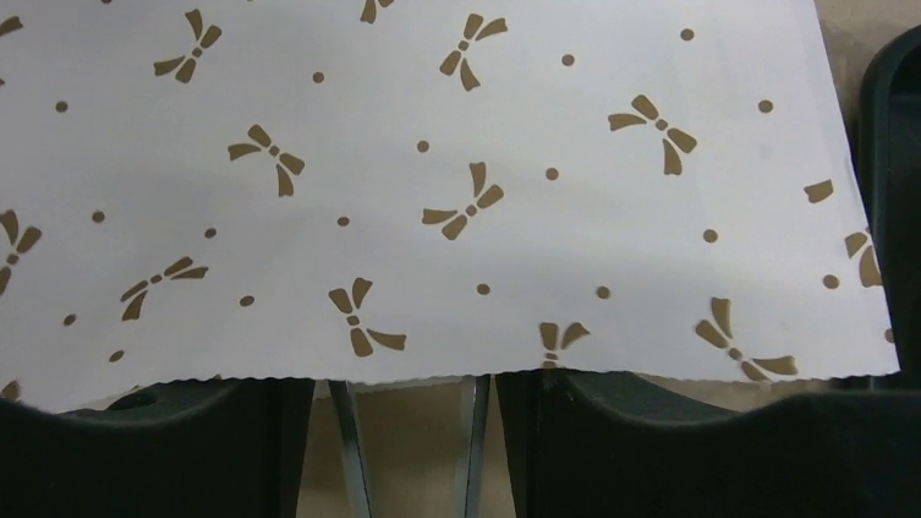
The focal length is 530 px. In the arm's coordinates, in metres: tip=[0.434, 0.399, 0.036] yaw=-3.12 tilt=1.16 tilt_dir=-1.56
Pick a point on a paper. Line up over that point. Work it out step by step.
Paper: pixel (374, 165)
Spot straight below the gripper: (406, 303)
Offset right in the image ≈ -0.009 m
Offset up in the image ≈ 0.027 m
Image right, in the arm's axes = (cos(yaw), sin(yaw)) = (cos(-3.12), sin(-3.12)) = (-1.000, -0.022)
Image up, in the arm's axes = (-sin(yaw), cos(yaw)) = (0.022, -1.000)
Move = offset right × image right + offset up × image up = -0.009 × (-1.000, -0.022) + 0.027 × (0.022, -1.000) = (0.010, -0.027) m
Target = tip + move = (0.434, 0.399) + (0.010, -0.027) = (0.444, 0.372) m
Distance to move = √(0.010² + (-0.027)²) = 0.029 m
Lined up before moving (within 0.02 m)? 0.029 ≥ 0.02, so no
